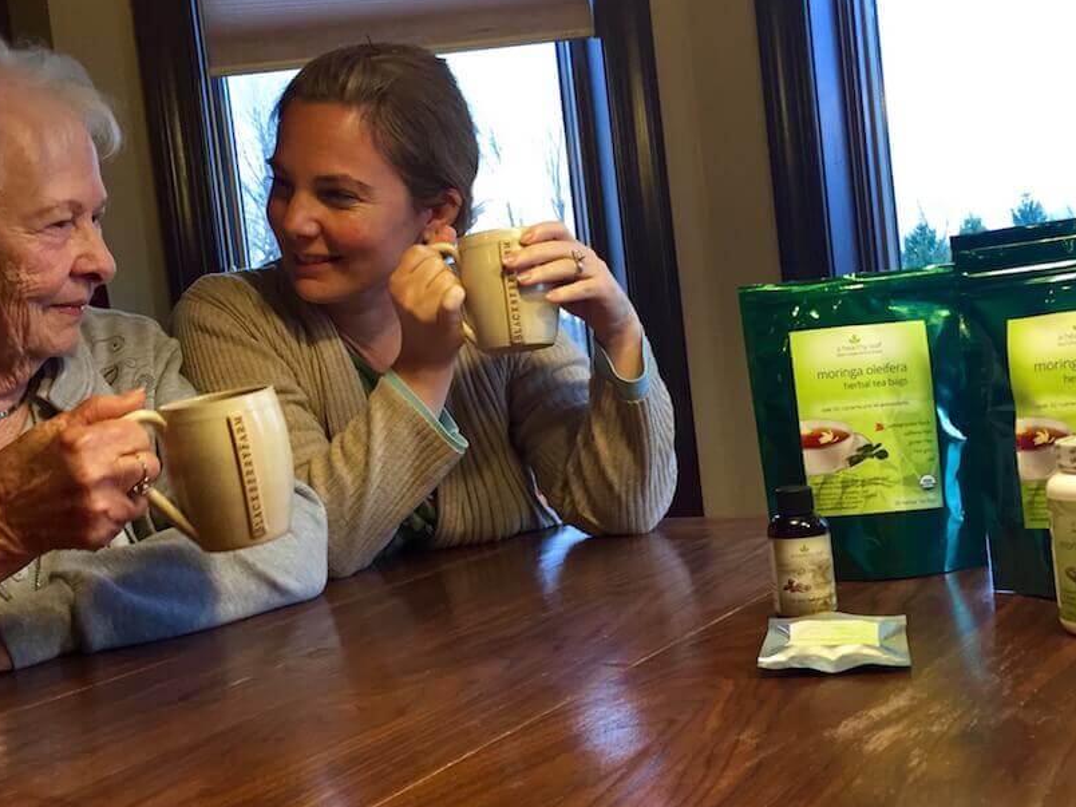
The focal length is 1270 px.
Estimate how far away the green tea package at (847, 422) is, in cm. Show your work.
Opposite edges: (846, 275), (888, 580)
Physical size ≈ 23.8 cm
Apparent size = √((888 - 846)² + (580 - 275)²) = 308 px
Distance = focal length · physical size / apparent size = 1270 · 23.8 / 308 = 98.1 cm
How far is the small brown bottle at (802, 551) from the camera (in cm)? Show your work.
Opposite edges: (795, 485), (806, 616)
Physical size ≈ 9.2 cm
Apparent size = √((806 - 795)² + (616 - 485)²) = 131 px
Distance = focal length · physical size / apparent size = 1270 · 9.2 / 131 = 89.2 cm
